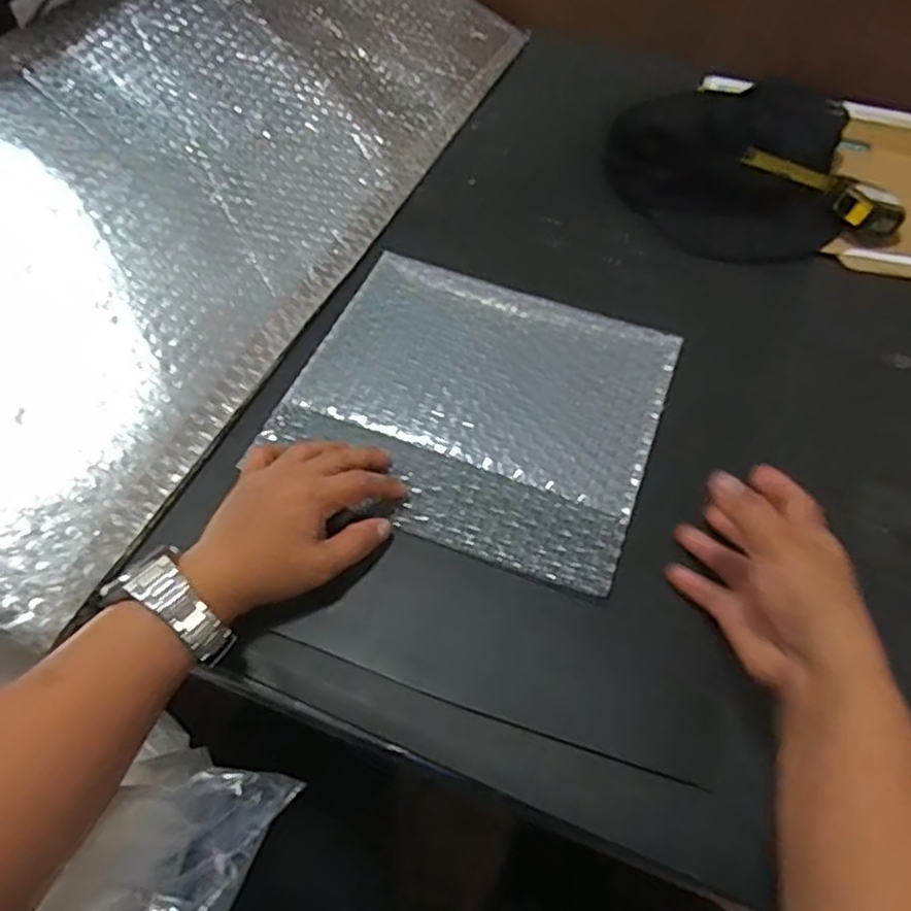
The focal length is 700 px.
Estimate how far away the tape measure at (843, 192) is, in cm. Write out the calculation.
Edge pixels: (743, 155), (900, 225)
Real span ≈ 14.9 cm
Span in pixels = √((900 − 743)² + (225 − 155)²) = 172 px
Distance = focal length × real span / span in pixels = 700 × 14.9 / 172 = 60.6 cm
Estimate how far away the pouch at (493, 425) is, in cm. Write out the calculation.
Edge pixels: (299, 371), (645, 473)
Real span ≈ 25.8 cm
Span in pixels = √((645 − 299)² + (473 − 371)²) = 361 px
Distance = focal length × real span / span in pixels = 700 × 25.8 / 361 = 50.0 cm
